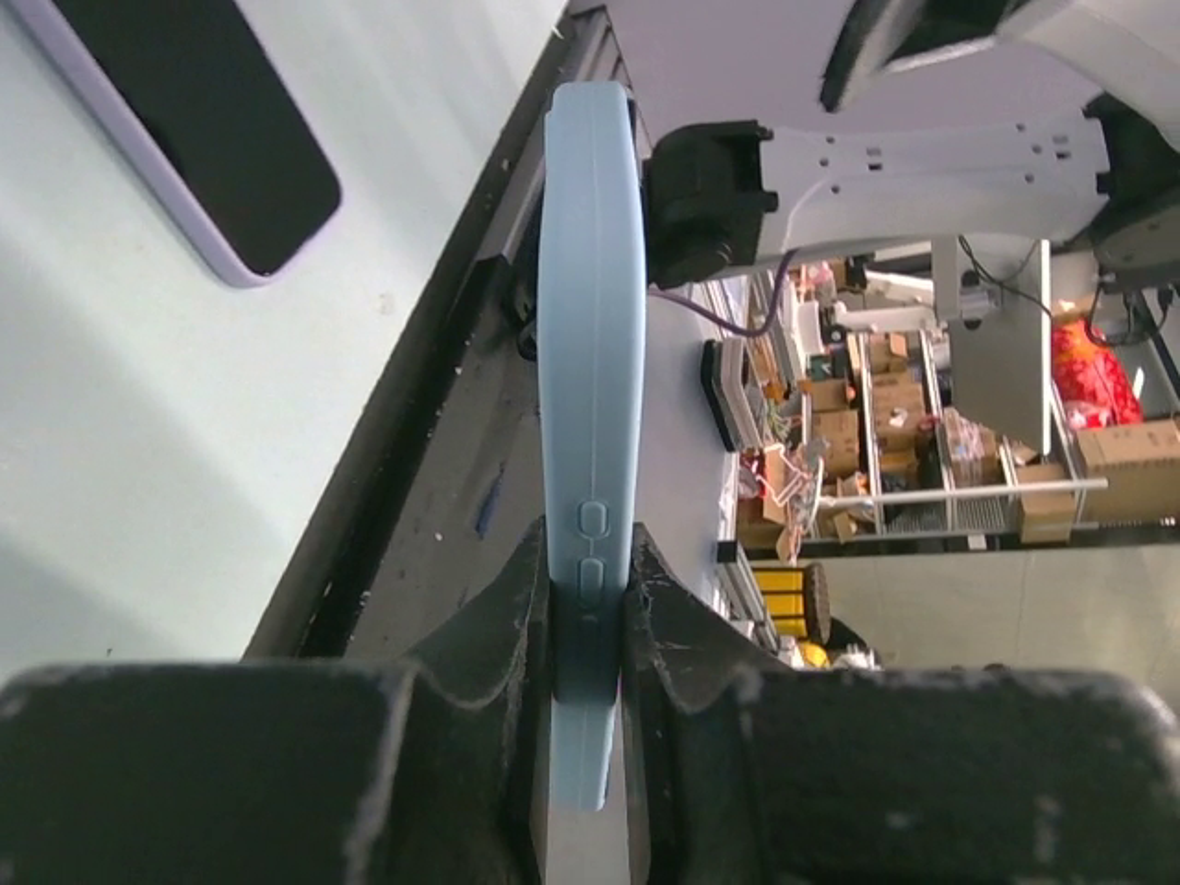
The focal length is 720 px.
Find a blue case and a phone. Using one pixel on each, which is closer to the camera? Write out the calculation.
Blue case: pixel (592, 275), depth ≈ 7.7 cm
Phone: pixel (174, 74), depth ≈ 23.0 cm
Compare the depths: 7.7 < 23.0
Closer to the camera: blue case
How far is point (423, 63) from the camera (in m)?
0.385
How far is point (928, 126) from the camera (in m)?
0.673
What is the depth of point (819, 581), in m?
2.984
